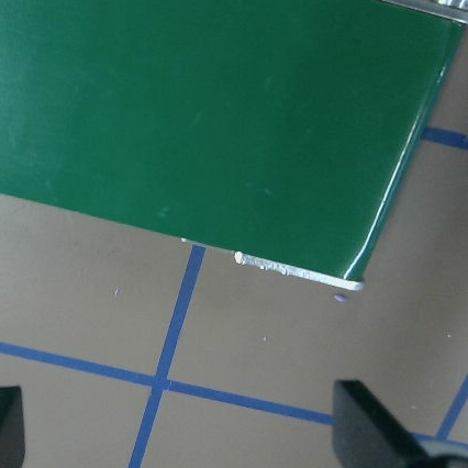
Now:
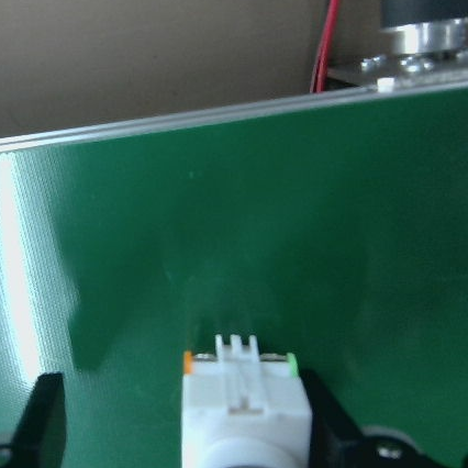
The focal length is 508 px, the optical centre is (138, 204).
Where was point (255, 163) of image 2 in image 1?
out of view
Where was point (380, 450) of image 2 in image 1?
on the gripper
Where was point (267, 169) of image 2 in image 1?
out of view
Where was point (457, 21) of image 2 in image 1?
out of view
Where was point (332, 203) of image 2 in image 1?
[183, 11]
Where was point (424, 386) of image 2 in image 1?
[196, 132]
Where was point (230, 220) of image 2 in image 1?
[130, 1]
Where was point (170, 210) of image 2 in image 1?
out of view
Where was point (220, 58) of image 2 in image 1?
out of view
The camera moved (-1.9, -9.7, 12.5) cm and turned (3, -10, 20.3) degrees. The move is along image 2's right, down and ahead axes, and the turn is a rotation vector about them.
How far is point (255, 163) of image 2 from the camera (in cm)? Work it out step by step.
In image 1: out of view, so can't triangulate
Depth ≈ 13.9 cm
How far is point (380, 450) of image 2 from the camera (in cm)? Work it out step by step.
In image 1: it moves with the camera, so can't triangulate
Depth ≈ 10.6 cm
